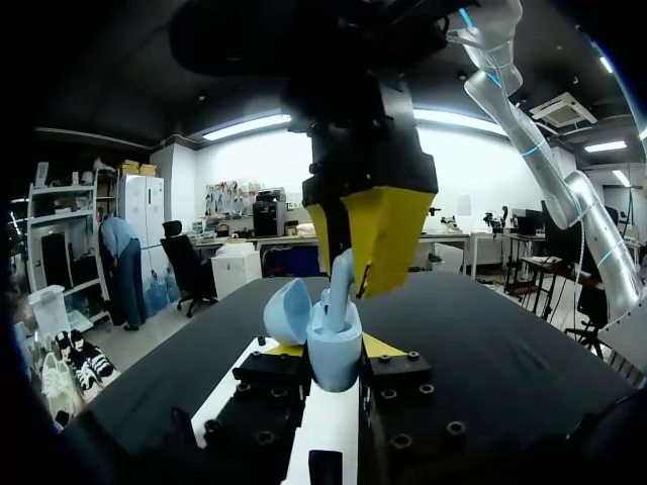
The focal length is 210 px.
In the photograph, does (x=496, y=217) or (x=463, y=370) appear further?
(x=496, y=217)

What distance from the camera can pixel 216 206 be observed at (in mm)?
3119

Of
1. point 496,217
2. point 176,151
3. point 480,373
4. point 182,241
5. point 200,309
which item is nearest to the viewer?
point 480,373

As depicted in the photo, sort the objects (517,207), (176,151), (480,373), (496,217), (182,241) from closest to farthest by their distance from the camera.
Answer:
1. (480,373)
2. (182,241)
3. (496,217)
4. (176,151)
5. (517,207)

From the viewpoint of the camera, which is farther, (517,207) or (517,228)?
(517,207)

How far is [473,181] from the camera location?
2761 millimetres

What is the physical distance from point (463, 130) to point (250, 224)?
3818 mm

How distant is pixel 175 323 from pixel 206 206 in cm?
218.9

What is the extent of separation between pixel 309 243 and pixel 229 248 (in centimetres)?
106.5

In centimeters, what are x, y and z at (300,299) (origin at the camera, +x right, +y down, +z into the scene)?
(-1.9, 2.3, 10.8)

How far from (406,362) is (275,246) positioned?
9.216 feet

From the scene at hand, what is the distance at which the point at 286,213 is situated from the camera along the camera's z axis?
291.1 centimetres

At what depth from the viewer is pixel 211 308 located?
1.401 ft

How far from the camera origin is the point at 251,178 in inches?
119.88

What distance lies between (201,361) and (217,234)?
3272 millimetres

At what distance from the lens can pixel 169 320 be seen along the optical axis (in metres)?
1.782

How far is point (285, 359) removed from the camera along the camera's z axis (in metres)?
0.082

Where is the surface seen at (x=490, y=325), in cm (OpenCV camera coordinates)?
(26.4, 12.3, 28.5)

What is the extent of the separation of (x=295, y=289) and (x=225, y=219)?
3528mm

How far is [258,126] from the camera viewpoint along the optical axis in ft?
8.735

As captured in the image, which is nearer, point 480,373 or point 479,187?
point 480,373

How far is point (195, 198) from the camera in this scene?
316.3cm

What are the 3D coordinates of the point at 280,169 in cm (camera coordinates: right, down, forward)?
(-88.2, -130.4, 299.4)
